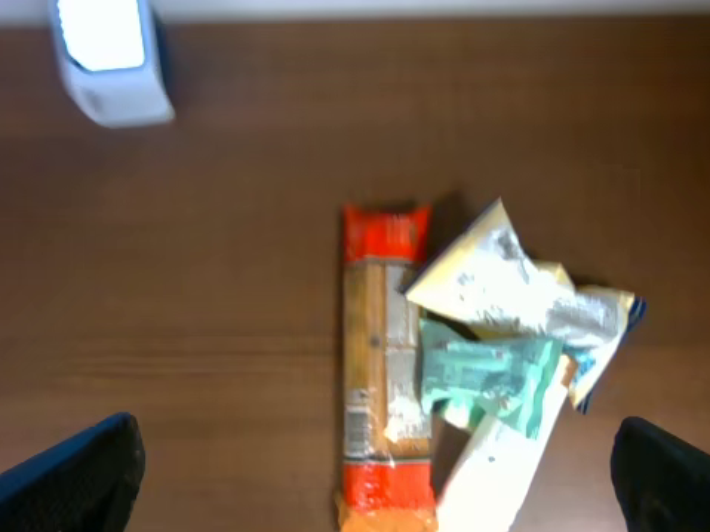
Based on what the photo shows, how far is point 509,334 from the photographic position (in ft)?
1.423

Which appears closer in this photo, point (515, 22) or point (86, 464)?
point (86, 464)

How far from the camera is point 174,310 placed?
1.634ft

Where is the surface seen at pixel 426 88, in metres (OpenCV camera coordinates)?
(0.085, -0.211, 0.567)

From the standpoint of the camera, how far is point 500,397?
1.279 feet

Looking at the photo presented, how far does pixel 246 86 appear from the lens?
0.568 m

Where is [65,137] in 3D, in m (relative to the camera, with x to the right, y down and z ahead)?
(-0.325, -0.145, 0.551)

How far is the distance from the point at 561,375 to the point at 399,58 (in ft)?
1.329

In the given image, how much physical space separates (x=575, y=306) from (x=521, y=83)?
0.947 feet

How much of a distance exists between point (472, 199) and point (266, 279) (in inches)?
9.47

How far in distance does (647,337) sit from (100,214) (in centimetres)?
59.5

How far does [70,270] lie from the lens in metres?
0.510

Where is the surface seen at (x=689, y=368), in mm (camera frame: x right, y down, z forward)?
(346, 106, 479)

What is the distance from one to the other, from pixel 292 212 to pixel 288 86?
6.26 inches

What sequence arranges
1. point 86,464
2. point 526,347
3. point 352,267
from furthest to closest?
point 352,267
point 526,347
point 86,464

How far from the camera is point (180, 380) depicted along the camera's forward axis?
1.571 feet

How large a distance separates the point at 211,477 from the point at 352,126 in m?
0.395

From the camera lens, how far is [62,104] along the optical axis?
563 mm

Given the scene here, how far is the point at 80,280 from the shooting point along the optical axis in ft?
1.662

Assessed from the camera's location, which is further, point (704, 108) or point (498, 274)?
point (704, 108)

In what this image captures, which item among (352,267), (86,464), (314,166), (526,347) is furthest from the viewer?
(314,166)

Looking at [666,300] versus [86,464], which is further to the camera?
[666,300]

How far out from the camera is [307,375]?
479 mm
